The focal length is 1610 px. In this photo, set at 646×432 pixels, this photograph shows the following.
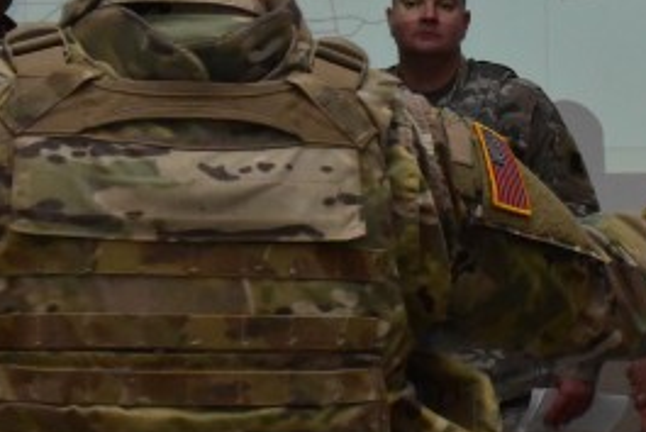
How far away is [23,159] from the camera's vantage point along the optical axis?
1413mm

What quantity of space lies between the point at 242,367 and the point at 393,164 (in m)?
0.23

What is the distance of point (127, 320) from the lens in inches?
55.6

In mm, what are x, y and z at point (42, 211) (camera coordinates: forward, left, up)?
(1406, 242, 5)

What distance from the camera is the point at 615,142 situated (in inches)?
159

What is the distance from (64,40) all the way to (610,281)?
57cm

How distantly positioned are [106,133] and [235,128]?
4.5 inches

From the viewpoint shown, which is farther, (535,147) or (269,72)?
(535,147)

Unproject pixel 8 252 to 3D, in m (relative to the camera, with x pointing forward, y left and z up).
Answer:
(1.42, 0.27, -0.03)

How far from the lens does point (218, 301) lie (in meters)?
1.42

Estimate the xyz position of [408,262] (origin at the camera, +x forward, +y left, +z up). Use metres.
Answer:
(1.50, -0.08, -0.04)

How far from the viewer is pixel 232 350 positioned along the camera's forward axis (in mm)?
1424

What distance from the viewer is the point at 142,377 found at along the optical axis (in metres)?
1.42

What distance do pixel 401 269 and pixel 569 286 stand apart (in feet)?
0.58

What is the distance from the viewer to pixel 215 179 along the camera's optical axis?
4.64 feet

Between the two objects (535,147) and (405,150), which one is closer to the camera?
(405,150)

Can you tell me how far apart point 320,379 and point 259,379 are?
5 cm

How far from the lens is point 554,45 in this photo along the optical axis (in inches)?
160

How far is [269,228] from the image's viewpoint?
142cm

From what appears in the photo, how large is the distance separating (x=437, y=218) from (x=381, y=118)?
107mm
